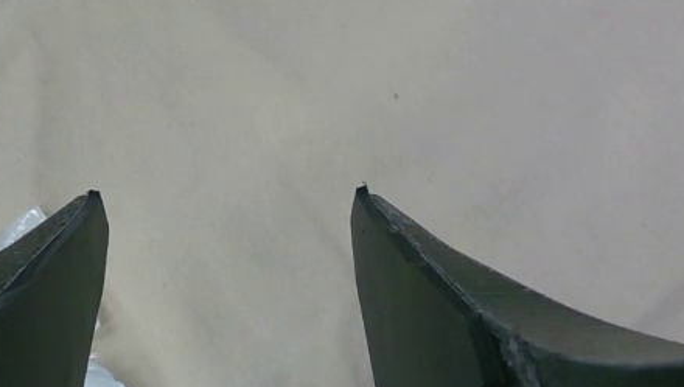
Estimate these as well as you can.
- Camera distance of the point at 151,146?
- 29.1 cm
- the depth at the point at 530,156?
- 31.7 cm
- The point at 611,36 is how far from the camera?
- 34.2 cm
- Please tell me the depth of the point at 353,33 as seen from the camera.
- 32.2 cm
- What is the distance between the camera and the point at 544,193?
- 31.3 cm
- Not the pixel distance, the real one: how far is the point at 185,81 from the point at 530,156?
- 16.0 cm
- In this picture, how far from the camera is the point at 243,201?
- 29.1 cm
